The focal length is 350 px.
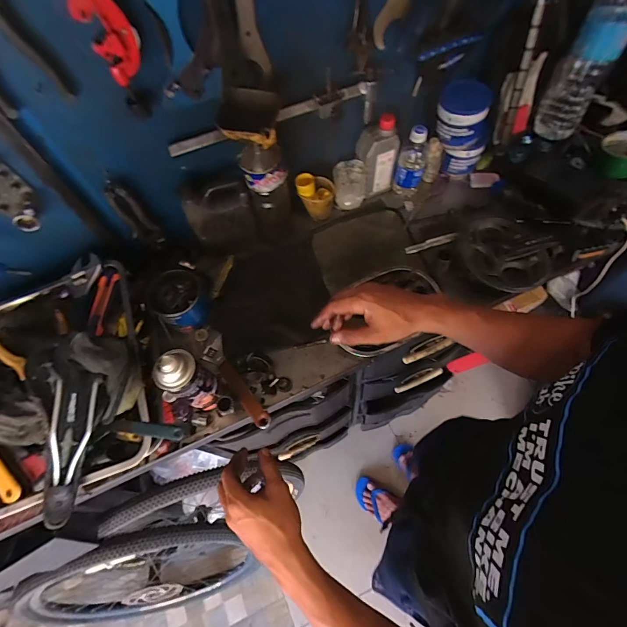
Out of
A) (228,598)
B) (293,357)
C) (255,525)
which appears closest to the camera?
(255,525)

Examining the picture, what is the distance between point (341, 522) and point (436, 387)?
0.62 meters

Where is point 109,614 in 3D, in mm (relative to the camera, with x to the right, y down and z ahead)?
(-648, 956, 1118)

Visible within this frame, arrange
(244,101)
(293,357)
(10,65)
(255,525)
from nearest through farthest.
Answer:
(255,525)
(10,65)
(244,101)
(293,357)

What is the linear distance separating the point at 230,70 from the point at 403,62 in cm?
30.9

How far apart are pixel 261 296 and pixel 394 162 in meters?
0.42

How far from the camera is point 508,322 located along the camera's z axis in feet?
1.48

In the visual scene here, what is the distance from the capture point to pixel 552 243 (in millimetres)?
695

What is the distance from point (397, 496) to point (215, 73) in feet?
4.43

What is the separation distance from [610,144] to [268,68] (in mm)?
729

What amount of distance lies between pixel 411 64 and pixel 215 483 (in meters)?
0.98

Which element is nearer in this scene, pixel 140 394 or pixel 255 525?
pixel 255 525

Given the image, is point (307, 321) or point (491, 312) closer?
point (491, 312)

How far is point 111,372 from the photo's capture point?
0.54 m

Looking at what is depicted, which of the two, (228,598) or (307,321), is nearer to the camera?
(307,321)

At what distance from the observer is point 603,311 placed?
1140 millimetres

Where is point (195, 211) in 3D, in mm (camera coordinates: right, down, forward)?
(-226, -195, 675)

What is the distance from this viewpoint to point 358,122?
2.338 feet

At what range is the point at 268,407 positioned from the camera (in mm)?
633

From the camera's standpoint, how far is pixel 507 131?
792 millimetres

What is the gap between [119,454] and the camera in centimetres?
55.5

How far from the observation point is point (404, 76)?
2.209ft

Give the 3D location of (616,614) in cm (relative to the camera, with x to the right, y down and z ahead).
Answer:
(13.6, 13.6, 15.8)
